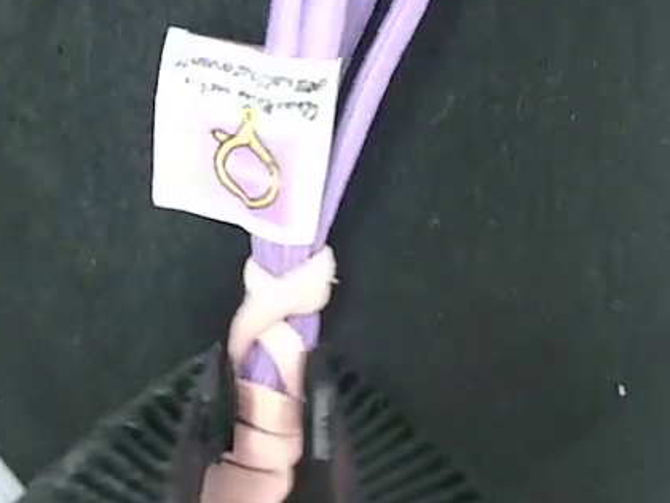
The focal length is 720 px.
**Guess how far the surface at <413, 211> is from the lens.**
5.5 in

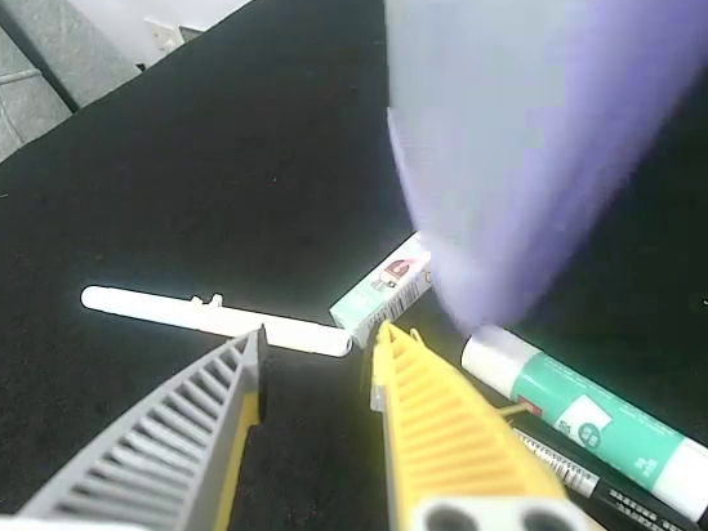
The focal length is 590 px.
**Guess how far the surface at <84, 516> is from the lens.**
3.0 in

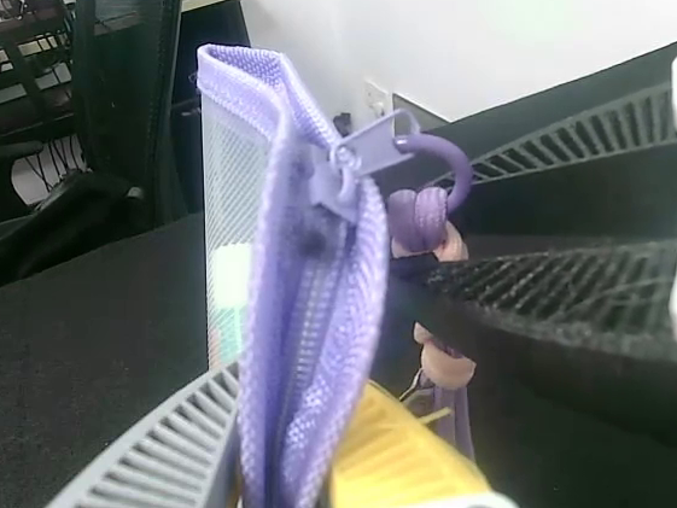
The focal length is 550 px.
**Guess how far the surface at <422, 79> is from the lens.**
47.1 in

